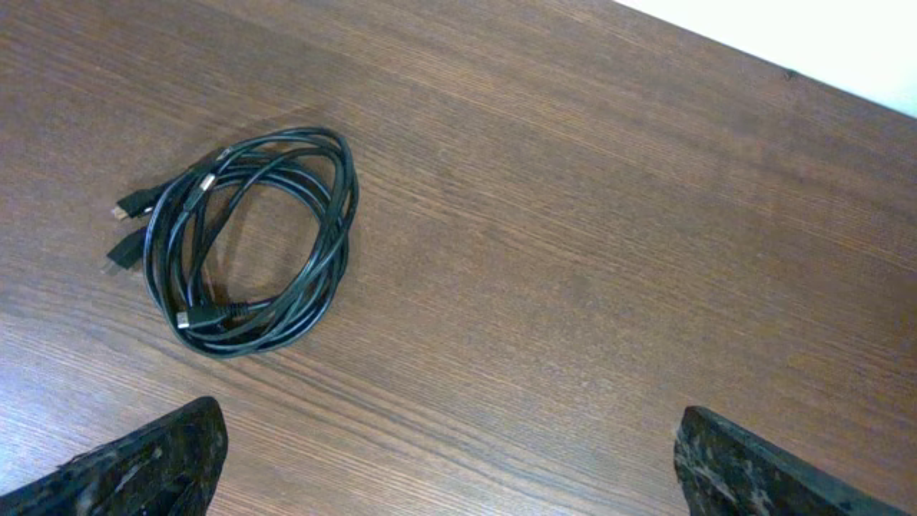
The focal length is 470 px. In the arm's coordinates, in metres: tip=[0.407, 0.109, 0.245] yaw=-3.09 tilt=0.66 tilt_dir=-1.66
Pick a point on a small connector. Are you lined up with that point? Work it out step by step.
Small connector: at (125, 252)
Going straight down, the gripper lands at: (418, 379)
Error right in the image ≈ -0.211 m
Error up in the image ≈ 0.087 m
Image right, in the arm's axes = (cos(yaw), sin(yaw)) = (cos(-3.09), sin(-3.09)) = (-0.999, -0.052)
Image up, in the arm's axes = (-sin(yaw), cos(yaw)) = (0.052, -0.999)
Move = error right * image right + error up * image up = -0.211 * (-0.999, -0.052) + 0.087 * (0.052, -0.999) = (0.215, -0.076) m
Target = tip + move = (0.407, 0.109) + (0.215, -0.076) = (0.622, 0.033) m
Length of the move = sqrt(0.215^2 + (-0.076)^2) = 0.228 m
Lined up (within 0.02 m)? 0.228 >= 0.02, so no
